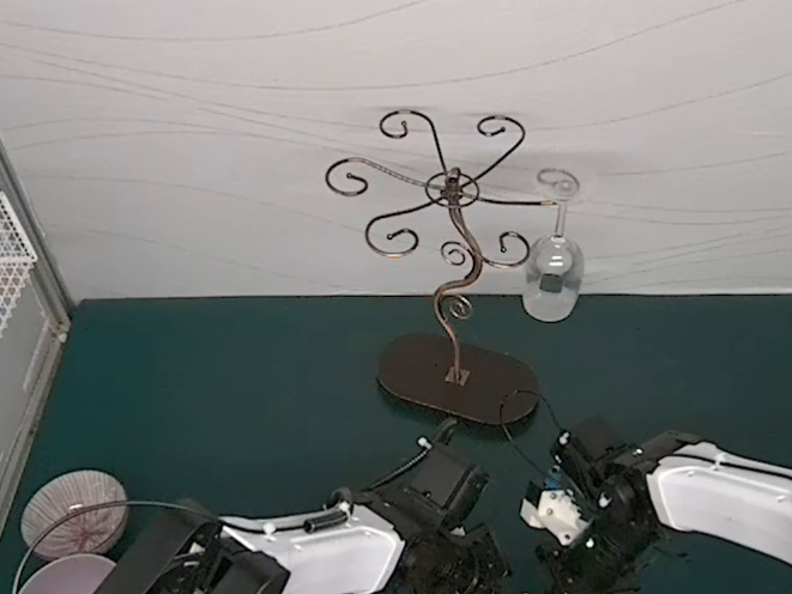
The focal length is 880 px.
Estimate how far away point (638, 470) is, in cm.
72.0
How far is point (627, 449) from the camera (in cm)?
81.7
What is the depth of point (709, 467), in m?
0.681
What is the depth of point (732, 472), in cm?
66.3
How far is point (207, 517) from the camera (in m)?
0.546
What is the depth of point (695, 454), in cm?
71.2
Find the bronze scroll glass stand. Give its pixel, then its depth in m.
(437, 374), 1.129 m
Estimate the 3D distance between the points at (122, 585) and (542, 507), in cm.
48.7
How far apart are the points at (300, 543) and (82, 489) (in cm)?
52.4
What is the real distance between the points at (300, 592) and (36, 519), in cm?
53.0
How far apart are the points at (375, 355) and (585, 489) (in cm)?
42.7
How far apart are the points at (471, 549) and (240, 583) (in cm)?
39.3
